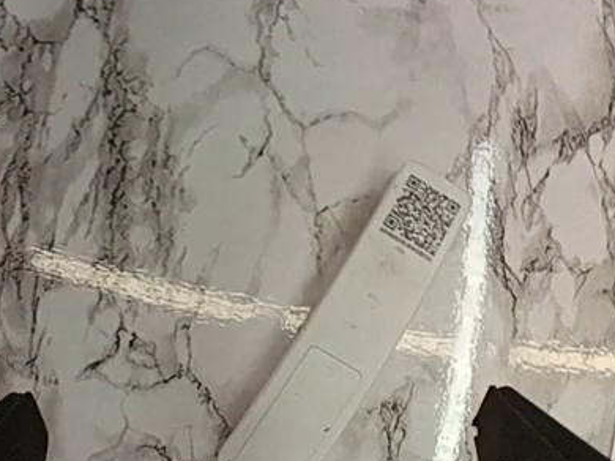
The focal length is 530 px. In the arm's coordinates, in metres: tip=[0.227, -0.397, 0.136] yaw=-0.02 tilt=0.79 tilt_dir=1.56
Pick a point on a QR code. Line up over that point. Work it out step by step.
QR code: at (421, 215)
Spot straight below the gripper: (264, 391)
Offset right in the picture ~ 0.066 m
Offset up in the picture ~ 0.067 m
Picture right, in the arm's axes = (cos(yaw), sin(yaw)) = (cos(-0.02), sin(-0.02)) = (1.000, -0.020)
Picture up, in the arm's axes = (-sin(yaw), cos(yaw)) = (0.020, 1.000)
Move = offset right * picture right + offset up * picture up = 0.066 * (1.000, -0.020) + 0.067 * (0.020, 1.000) = (0.067, 0.066) m
Target = tip + move = (0.227, -0.397) + (0.067, 0.066) = (0.294, -0.331) m
Distance to move = sqrt(0.067**2 + 0.066**2) = 0.094 m
Lined up to begin with (within 0.02 m)? 0.094 >= 0.02, so no
